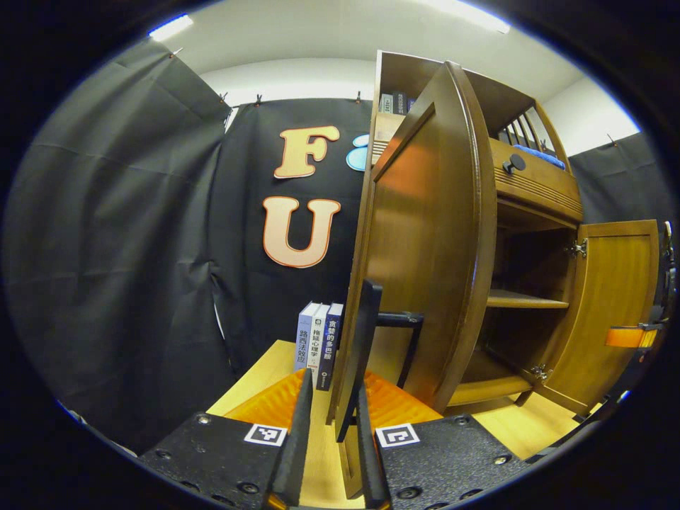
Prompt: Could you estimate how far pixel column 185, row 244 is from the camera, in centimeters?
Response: 73

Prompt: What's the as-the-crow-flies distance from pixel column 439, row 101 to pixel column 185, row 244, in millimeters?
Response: 907

